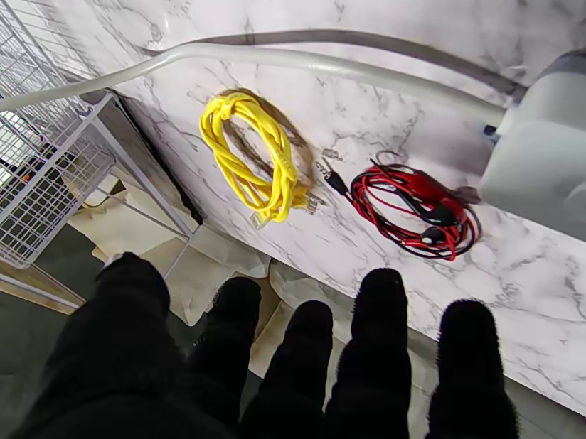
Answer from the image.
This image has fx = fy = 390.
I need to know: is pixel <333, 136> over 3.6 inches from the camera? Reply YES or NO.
YES.
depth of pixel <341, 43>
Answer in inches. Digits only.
6.3
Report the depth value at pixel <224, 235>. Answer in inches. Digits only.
34.6
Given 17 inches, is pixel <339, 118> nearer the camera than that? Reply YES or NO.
YES.
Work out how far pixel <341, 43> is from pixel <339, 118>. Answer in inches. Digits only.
1.8
